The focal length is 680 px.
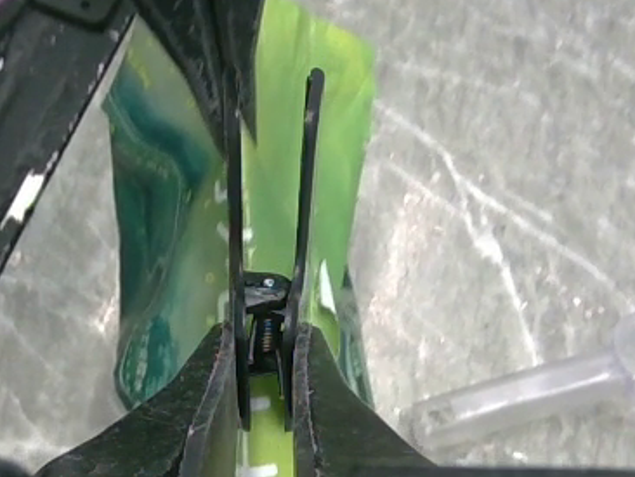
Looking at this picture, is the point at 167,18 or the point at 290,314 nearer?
the point at 290,314

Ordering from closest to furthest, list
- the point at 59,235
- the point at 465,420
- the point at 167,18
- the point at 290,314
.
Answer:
the point at 290,314
the point at 167,18
the point at 465,420
the point at 59,235

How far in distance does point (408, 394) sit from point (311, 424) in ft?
1.001

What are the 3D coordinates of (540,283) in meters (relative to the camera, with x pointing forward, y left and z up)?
(0.419, -0.135, -0.028)

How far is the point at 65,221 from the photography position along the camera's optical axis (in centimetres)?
39.2

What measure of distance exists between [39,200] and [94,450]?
0.343 meters

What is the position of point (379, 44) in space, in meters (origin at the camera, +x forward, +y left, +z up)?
(0.457, -0.040, 0.128)

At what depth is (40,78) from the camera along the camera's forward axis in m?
0.416

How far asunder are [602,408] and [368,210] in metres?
0.179

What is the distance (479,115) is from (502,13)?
0.083 meters

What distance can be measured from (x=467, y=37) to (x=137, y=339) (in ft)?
1.054

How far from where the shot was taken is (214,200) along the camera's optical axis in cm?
23.5

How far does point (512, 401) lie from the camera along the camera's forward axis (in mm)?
361

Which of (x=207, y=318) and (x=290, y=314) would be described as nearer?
(x=290, y=314)

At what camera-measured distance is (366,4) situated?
0.466 metres

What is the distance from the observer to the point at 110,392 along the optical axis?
1.198 ft

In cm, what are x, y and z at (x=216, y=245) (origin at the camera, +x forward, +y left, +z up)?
(22.8, 3.4, -0.2)

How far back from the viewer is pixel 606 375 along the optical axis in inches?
14.32

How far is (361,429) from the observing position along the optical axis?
91 millimetres

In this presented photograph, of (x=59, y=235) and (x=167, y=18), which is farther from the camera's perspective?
(x=59, y=235)

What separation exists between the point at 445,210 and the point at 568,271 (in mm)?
84

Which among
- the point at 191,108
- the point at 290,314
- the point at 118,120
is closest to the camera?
the point at 290,314

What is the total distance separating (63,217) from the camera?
0.392 metres
